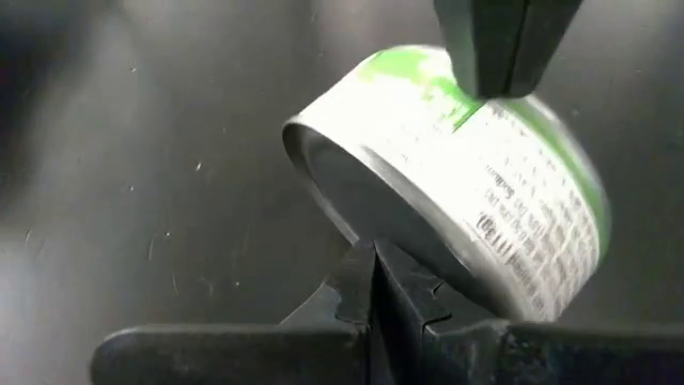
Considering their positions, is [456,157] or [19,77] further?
[19,77]

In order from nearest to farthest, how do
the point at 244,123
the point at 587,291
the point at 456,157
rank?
the point at 456,157
the point at 587,291
the point at 244,123

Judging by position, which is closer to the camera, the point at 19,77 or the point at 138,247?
the point at 138,247

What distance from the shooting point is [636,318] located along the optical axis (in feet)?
0.417

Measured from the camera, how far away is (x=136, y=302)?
13.3cm

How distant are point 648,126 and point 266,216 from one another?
0.172 meters

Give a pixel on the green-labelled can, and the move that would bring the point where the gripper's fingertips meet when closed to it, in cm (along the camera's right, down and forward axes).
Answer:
(469, 203), offset (1.7, -1.7, -3.6)

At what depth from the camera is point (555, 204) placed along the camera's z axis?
79mm

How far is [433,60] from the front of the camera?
0.291ft

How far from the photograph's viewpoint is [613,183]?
0.144 meters

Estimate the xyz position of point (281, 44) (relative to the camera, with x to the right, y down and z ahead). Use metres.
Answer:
(-0.031, -0.075, 0.170)

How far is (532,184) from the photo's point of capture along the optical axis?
0.078 m

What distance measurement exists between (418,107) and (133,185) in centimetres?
12.8

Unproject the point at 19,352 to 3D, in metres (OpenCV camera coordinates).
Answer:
(-0.121, 0.058, 0.128)

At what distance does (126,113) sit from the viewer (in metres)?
0.159

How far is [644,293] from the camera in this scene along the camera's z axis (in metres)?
0.130

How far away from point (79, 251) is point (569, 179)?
17.3 cm

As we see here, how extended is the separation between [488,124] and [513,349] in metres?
0.057
